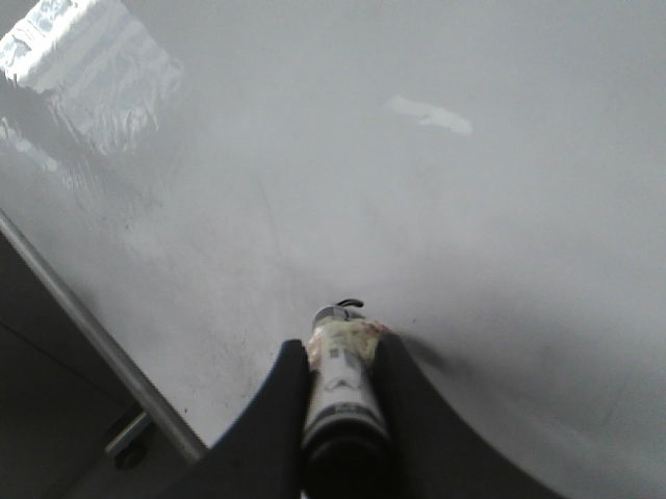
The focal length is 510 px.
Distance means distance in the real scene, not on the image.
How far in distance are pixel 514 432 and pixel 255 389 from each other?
0.12 metres

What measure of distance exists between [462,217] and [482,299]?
1.21 inches

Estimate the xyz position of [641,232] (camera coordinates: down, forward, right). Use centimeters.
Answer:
(-0.2, 16.2, 9.6)

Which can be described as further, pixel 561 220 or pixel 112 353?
pixel 112 353

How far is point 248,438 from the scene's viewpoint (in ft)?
0.24

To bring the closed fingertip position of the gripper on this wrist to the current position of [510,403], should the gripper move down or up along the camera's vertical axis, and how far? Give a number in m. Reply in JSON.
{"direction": "down", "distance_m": 0.024}

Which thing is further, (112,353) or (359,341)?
(112,353)

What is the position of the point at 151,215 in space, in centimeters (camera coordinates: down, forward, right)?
(-1.2, 27.5, -10.0)

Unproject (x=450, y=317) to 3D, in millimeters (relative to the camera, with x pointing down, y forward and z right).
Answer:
(29, 186, 41)

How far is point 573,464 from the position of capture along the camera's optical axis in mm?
159

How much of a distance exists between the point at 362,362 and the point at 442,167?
0.358 ft

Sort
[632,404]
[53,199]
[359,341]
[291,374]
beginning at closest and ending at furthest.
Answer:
1. [291,374]
2. [359,341]
3. [632,404]
4. [53,199]

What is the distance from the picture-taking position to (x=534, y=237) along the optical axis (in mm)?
177

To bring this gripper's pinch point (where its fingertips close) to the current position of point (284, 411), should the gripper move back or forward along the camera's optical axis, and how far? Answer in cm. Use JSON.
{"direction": "back", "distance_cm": 3.6}

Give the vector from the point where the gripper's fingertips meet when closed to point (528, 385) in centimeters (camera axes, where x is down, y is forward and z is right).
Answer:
(1.7, 5.2, 6.2)

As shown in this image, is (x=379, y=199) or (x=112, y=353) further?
(x=112, y=353)

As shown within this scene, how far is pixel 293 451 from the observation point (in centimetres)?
7.2

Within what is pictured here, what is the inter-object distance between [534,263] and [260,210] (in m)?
0.12

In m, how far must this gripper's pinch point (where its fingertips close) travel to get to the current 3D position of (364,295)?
0.08

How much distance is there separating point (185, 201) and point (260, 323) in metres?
0.07

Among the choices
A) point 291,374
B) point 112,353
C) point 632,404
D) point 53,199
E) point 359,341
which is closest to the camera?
point 291,374

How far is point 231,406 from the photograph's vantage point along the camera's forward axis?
252mm

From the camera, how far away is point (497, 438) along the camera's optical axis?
0.17m

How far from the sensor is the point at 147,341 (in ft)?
0.98

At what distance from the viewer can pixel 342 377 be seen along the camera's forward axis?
3.64 inches

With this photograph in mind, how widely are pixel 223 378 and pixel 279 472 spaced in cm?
19.8

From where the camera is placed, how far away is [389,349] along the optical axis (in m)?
0.10
